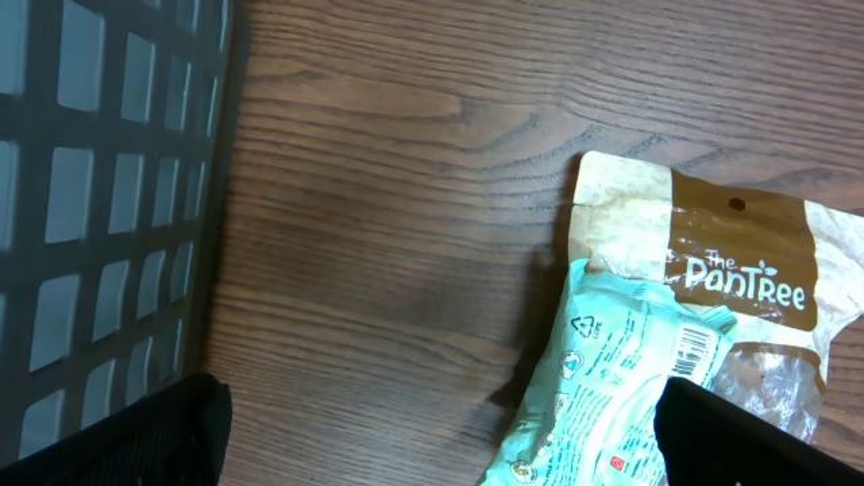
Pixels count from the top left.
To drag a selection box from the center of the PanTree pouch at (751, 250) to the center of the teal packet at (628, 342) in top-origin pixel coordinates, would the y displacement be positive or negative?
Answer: positive
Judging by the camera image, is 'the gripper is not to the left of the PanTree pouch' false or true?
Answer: false
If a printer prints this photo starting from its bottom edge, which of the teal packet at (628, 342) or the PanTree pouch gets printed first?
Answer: the teal packet
